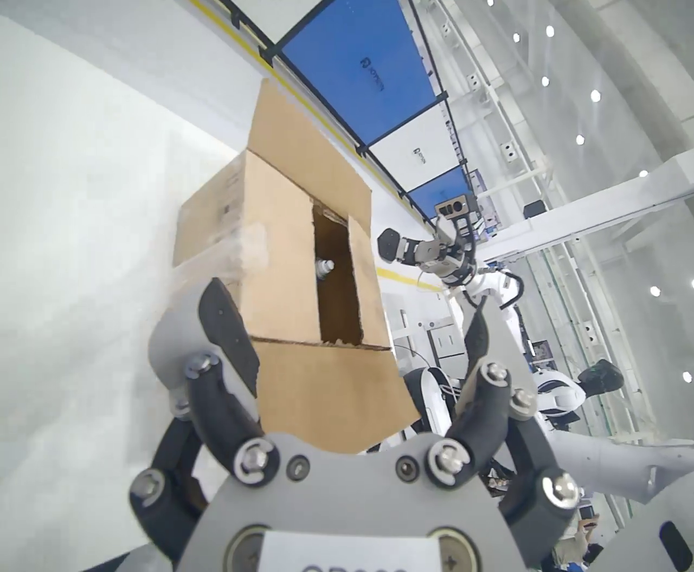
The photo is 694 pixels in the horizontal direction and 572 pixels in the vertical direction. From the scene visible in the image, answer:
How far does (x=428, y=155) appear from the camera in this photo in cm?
346.8

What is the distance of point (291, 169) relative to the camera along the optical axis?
1.210 ft

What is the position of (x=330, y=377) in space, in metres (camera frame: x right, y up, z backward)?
(-0.027, -0.105, -0.294)

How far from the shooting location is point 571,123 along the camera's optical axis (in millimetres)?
6741

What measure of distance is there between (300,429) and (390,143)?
3503 mm

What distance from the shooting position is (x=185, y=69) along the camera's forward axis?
1194 millimetres

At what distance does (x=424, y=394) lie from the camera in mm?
1854

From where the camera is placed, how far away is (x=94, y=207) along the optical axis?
28.9cm

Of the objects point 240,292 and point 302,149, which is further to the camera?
point 302,149

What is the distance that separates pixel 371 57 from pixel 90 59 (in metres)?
2.09

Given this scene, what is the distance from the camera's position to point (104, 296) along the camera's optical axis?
27.4 centimetres

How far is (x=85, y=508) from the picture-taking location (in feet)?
0.68

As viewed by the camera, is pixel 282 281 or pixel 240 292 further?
pixel 282 281

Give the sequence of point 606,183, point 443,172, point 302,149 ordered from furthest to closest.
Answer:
1. point 606,183
2. point 443,172
3. point 302,149

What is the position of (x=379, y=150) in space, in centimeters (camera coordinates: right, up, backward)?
(32.0, 170.9, -322.8)

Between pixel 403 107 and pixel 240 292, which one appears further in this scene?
pixel 403 107

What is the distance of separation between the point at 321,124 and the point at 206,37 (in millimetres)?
1195

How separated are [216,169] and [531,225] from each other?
7614mm

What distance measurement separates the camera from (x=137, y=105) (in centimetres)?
36.6

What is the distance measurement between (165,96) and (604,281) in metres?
10.24

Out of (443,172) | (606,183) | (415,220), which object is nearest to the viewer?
(443,172)

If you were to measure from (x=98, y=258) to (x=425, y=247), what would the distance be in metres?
0.44

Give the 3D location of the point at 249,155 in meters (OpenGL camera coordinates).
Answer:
(-0.126, 0.157, -0.306)
